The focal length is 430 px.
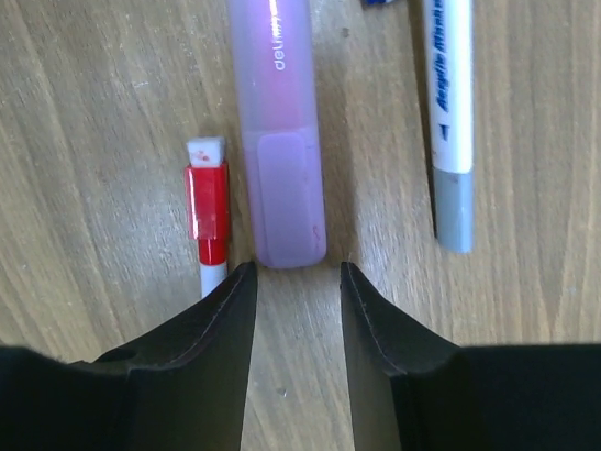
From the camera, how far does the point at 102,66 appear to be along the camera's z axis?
132mm

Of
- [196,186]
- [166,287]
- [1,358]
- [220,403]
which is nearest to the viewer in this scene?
[1,358]

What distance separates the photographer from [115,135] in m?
0.14

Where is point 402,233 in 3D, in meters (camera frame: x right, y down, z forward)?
(0.037, 0.003, 0.155)

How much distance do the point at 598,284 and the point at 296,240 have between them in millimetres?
124

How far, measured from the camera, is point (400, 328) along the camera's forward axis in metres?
0.09

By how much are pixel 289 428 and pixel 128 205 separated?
0.364 ft

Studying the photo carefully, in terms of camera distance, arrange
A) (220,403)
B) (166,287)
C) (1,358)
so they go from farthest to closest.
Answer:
(166,287) > (220,403) > (1,358)

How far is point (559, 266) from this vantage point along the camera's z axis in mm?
162

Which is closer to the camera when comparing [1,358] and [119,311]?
[1,358]

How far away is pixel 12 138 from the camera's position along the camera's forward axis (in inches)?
5.44

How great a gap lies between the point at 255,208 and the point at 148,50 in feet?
0.19

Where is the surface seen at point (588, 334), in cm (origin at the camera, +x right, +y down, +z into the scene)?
(11.9, 4.5, 17.3)

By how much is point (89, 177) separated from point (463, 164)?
0.12 metres

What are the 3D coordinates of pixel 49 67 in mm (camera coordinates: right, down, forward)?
(-76, -48, 132)

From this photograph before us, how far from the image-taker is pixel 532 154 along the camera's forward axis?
0.15 metres

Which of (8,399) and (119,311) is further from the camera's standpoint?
(119,311)

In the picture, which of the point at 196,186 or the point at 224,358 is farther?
the point at 196,186

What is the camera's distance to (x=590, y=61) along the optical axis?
0.452 ft

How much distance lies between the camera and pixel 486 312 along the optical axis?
0.17 m

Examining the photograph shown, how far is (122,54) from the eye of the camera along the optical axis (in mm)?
132

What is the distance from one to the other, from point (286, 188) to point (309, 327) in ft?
0.20

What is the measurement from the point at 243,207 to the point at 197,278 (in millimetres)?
32
